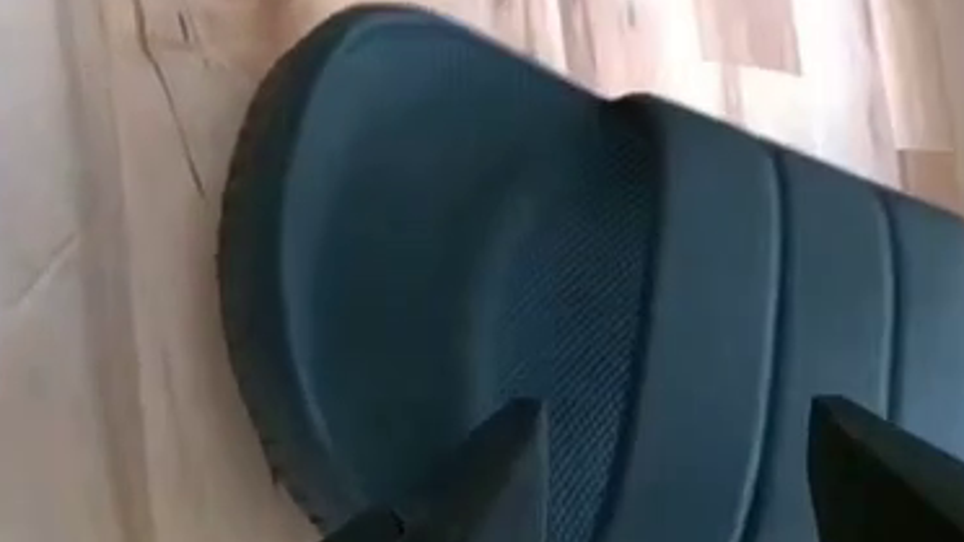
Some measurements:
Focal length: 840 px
depth of the slide at <646, 429> = 123 mm
gripper lateral delta to the slide at <646, 429> = 5 mm to the left
